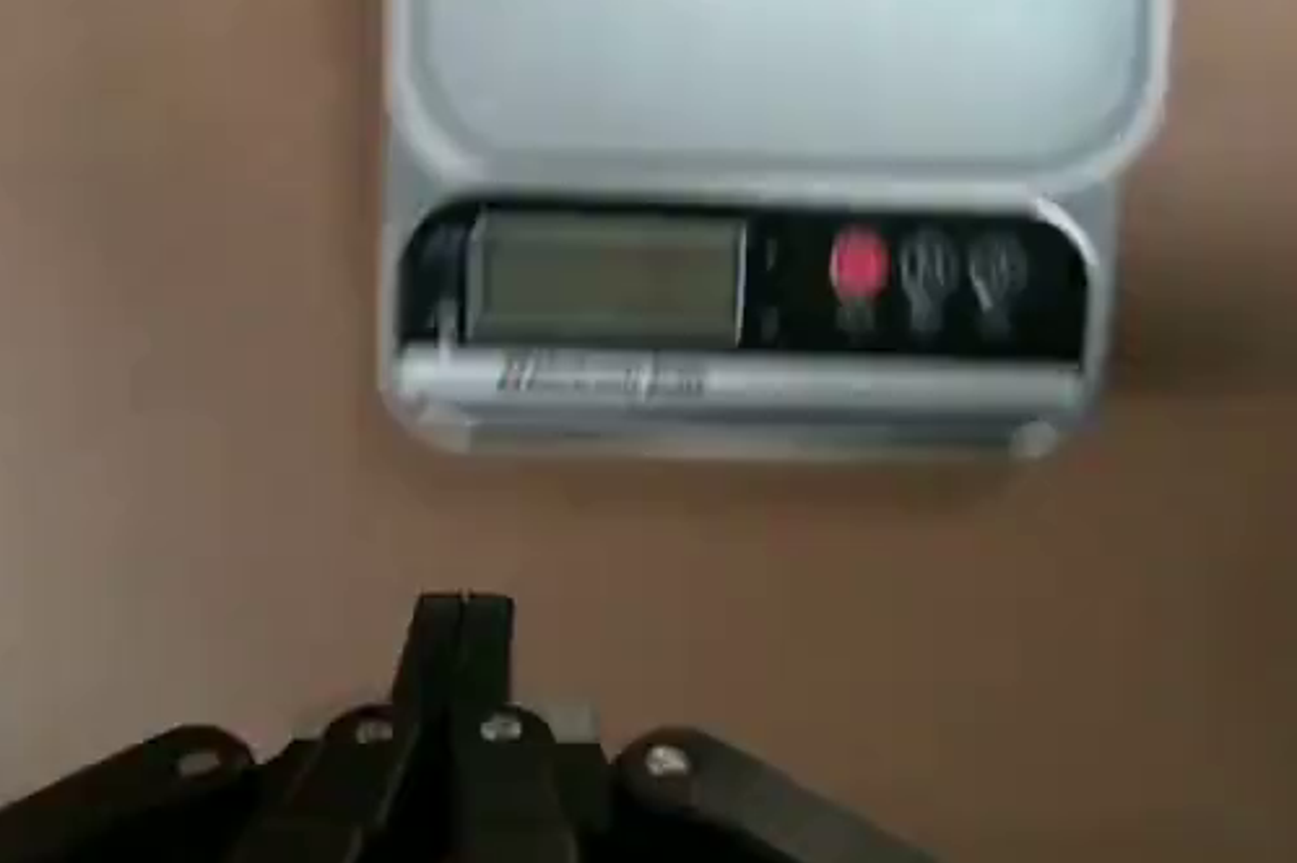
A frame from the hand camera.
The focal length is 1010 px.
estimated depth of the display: 20.3 centimetres
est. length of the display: 5.4 centimetres
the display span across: 2.5 centimetres
